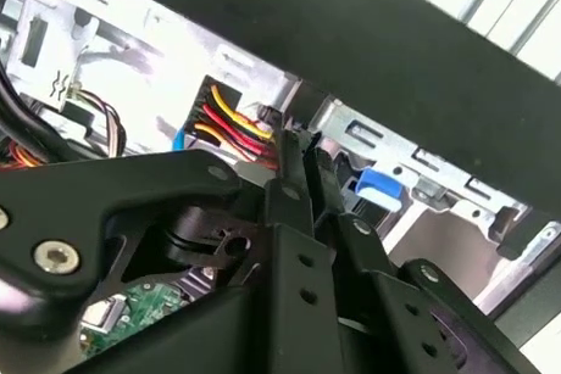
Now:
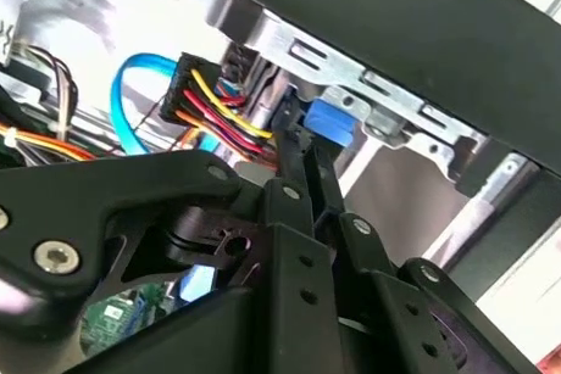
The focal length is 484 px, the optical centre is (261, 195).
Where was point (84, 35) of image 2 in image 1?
[131, 76]
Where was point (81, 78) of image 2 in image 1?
[123, 116]
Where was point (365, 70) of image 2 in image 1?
[416, 147]
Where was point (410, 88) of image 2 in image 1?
[459, 166]
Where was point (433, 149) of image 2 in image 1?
[476, 213]
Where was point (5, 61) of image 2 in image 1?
[60, 107]
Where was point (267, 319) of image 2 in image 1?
on the gripper
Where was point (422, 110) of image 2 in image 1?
[468, 183]
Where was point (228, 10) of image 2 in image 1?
[294, 95]
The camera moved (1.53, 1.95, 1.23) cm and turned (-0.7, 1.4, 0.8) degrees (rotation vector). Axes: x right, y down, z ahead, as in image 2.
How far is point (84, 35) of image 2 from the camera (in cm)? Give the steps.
Same point in image 1: (131, 76)
Lens distortion: small
Without the rotation = (131, 76) rotated by (0.7, -1.4, -0.8) degrees = (116, 71)
Disparity in y = 71 - 35 = 36 px
Pixels from centre = 71 - 195 = -124 px
Depth = (focal length · move down - pixels from centre · move ahead) / disparity = (484 · 1.95 - (-124) · 1.23) / 36 = (943.8 - (-152.52)) / 36 = 1096.32 / 36 = 30.5 cm
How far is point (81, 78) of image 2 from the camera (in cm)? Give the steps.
Same point in image 1: (123, 116)
Lens distortion: small
Without the rotation = (123, 116) rotated by (0.7, -1.4, -0.8) degrees = (109, 111)
Disparity in y = 111 - 78 = 33 px
Pixels from centre = 111 - 195 = -84 px
Depth = (focal length · move down - pixels from centre · move ahead) / disparity = (484 · 1.95 - (-84) · 1.23) / 33 = (943.8 - (-103.32)) / 33 = 1047.12 / 33 = 31.7 cm
